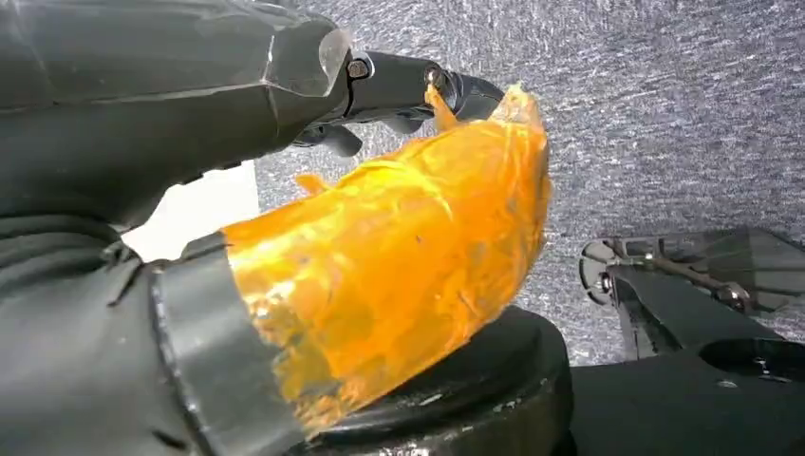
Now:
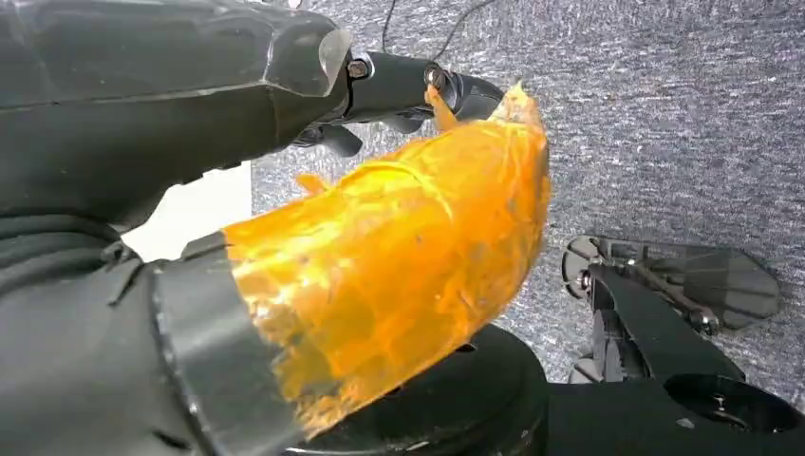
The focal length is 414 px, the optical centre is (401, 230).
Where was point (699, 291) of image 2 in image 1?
[726, 276]
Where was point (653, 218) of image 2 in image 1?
[663, 210]
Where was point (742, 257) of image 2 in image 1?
[763, 235]
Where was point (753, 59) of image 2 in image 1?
[728, 41]
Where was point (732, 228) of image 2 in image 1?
[745, 207]
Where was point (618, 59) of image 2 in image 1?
[598, 64]
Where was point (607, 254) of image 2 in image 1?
[623, 253]
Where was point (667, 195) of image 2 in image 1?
[672, 185]
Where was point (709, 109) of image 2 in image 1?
[696, 96]
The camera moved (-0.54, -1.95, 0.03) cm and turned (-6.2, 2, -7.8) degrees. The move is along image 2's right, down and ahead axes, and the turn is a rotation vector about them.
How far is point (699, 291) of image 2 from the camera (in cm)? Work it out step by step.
In image 1: (726, 276)
Lens distortion: small
Corrected for the turn = (726, 276) rotated by (6.2, -2, 7.8) degrees = (694, 272)
Parallax in y = 272 - 291 = -19 px
Pixels from centre = 272 - 230 = 42 px
Depth = (focal length · move down - pixels from centre · move ahead) / parallax = (414 · (-1.95) - 42 · 0.03) / (-19) = (-807.3 - 1.26) / (-19) = -808.56 / (-19) = 42.6 cm
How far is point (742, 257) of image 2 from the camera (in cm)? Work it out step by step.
In image 1: (763, 235)
Lens distortion: small
Corrected for the turn = (763, 235) rotated by (6.2, -2, 7.8) degrees = (737, 237)
Parallax in y = 237 - 257 = -20 px
Pixels from centre = 237 - 230 = 7 px
Depth = (focal length · move down - pixels from centre · move ahead) / parallax = (414 · (-1.95) - 7 · 0.03) / (-20) = (-807.3 - 0.21) / (-20) = -807.51 / (-20) = 40.4 cm
